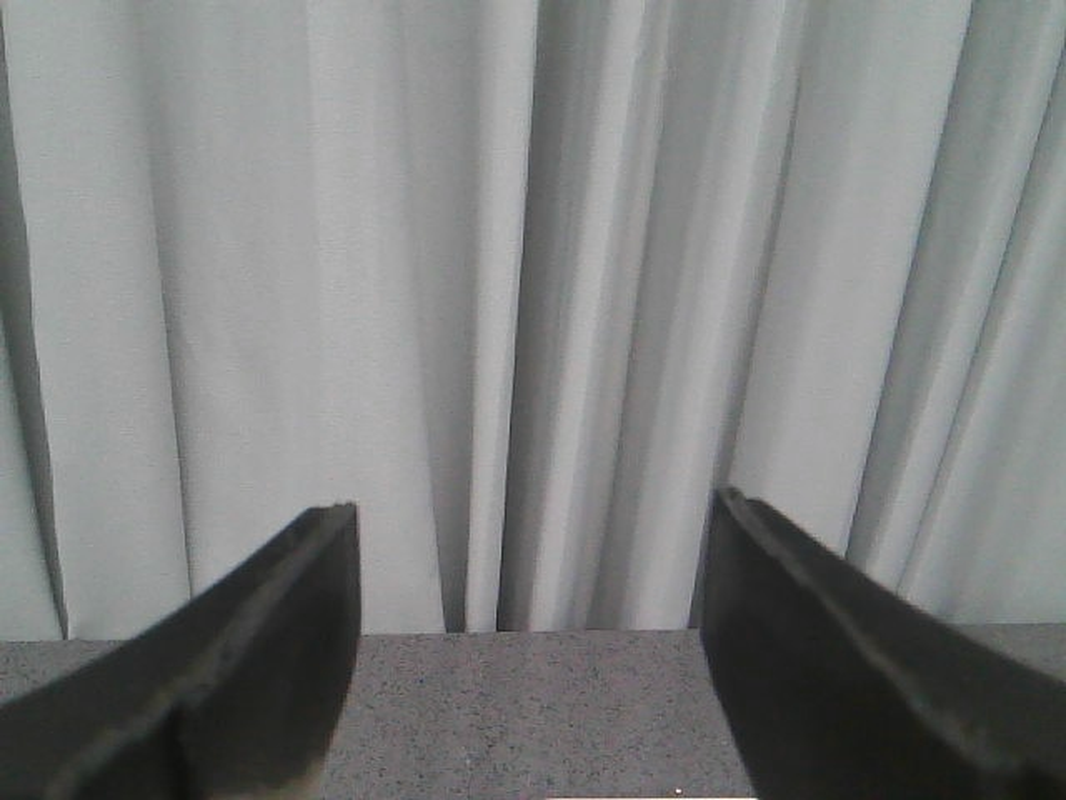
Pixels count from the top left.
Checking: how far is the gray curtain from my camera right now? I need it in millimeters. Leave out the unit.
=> 595
